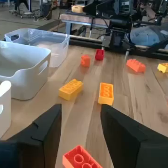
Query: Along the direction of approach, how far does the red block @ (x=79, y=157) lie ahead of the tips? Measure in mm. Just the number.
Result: 63
